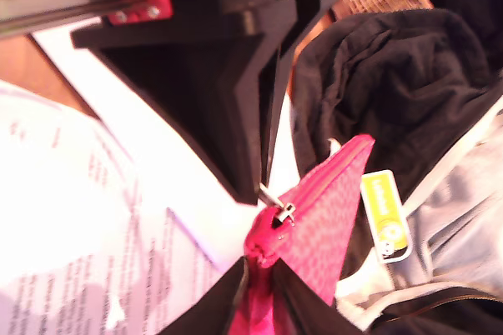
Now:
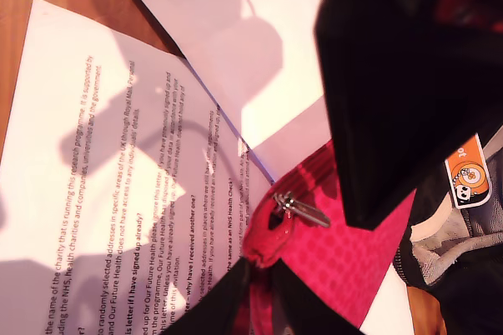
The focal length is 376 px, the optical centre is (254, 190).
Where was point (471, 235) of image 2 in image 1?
[395, 288]
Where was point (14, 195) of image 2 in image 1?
out of view
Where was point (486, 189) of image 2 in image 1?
[406, 245]
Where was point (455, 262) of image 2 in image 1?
[380, 315]
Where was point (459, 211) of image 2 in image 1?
[383, 265]
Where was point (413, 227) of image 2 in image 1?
[339, 283]
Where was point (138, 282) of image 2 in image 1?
out of view
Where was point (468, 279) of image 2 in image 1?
[390, 333]
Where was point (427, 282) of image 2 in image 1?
out of view
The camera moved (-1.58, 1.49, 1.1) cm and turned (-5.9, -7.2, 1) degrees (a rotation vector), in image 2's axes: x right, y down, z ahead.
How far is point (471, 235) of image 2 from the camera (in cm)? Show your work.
Same point in image 1: (395, 288)
Lens distortion: small
With the camera's turn undone = (395, 288) rotated by (5.9, 7.2, -1) degrees = (450, 249)
Parallax in x = 450 - 471 = -21 px
Pixels from centre = 450 - 254 = 196 px
Depth = (focal length × move right - pixels from centre × move ahead) / parallax = (376 × (-1.58) - 196 × 1.1) / (-21) = (-594.08 - 215.6) / (-21) = -809.68 / (-21) = 38.6 cm
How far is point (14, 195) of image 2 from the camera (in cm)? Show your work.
Same point in image 1: out of view, so can't triangulate
Depth by eye ≈ 15.6 cm
